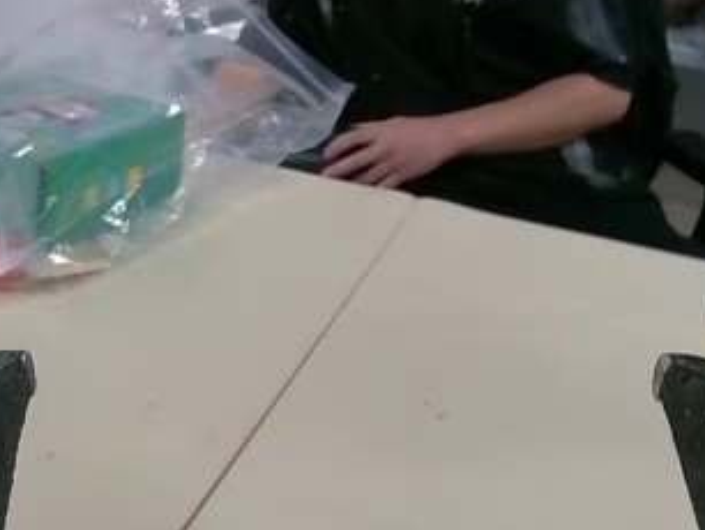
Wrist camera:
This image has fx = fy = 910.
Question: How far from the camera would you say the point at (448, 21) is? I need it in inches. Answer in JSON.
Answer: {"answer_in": 46.5}

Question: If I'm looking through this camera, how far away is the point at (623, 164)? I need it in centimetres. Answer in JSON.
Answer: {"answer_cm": 127.0}

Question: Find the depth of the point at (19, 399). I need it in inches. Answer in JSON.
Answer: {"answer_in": 3.8}

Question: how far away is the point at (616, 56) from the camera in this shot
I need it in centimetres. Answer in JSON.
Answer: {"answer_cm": 117.7}

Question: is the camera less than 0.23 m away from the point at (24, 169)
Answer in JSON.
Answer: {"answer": false}

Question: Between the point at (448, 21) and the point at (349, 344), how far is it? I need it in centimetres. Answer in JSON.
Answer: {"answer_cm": 74.5}

